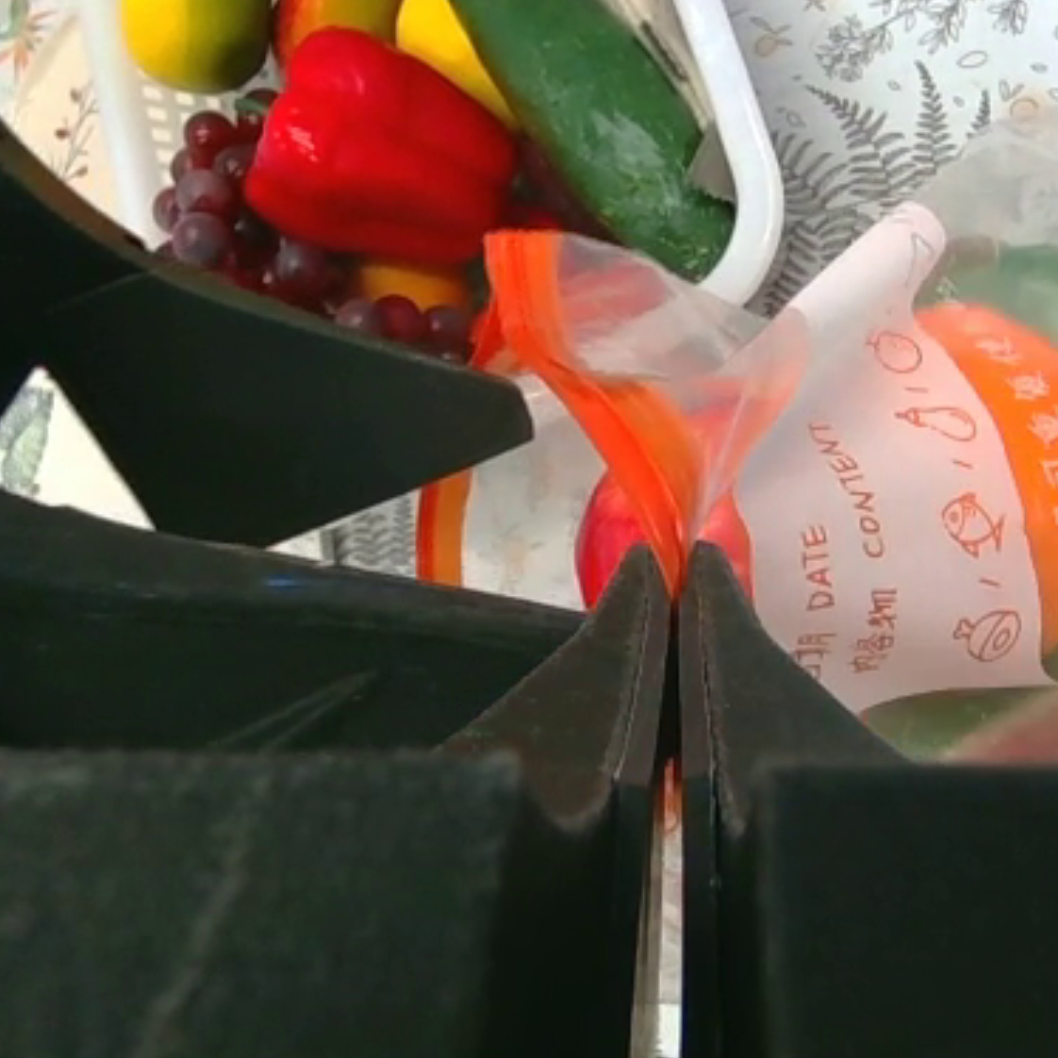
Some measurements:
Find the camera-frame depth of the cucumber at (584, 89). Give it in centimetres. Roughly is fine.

About 34 centimetres.

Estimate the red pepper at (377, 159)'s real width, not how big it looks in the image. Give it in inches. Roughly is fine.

It measures about 3 inches.

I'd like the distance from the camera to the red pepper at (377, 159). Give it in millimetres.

It's 382 millimetres away.

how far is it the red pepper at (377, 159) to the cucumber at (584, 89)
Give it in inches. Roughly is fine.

Looks like 3 inches.

